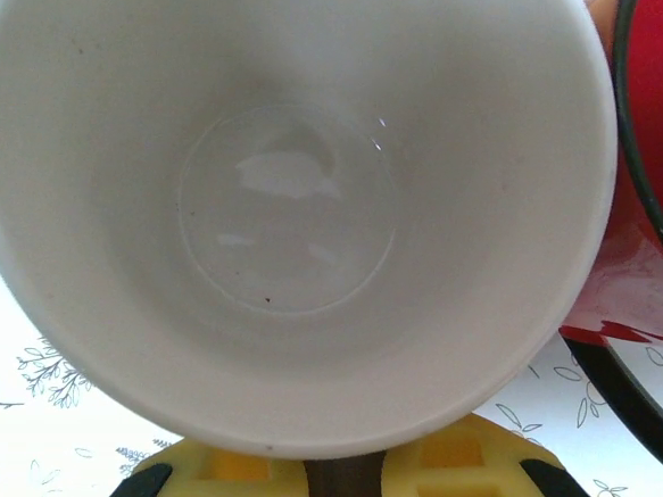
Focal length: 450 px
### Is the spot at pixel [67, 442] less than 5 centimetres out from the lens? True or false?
False

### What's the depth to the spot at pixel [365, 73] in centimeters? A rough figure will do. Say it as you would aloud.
Eleven centimetres

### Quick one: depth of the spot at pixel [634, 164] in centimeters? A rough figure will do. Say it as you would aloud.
Seven centimetres

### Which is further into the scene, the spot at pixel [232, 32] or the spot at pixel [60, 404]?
The spot at pixel [60, 404]

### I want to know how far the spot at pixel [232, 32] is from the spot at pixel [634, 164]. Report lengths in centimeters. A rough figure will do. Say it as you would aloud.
Eight centimetres

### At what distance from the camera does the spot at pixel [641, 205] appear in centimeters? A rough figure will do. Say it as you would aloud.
Seven centimetres

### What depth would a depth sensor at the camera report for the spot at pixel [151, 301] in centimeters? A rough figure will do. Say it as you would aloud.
Eight centimetres

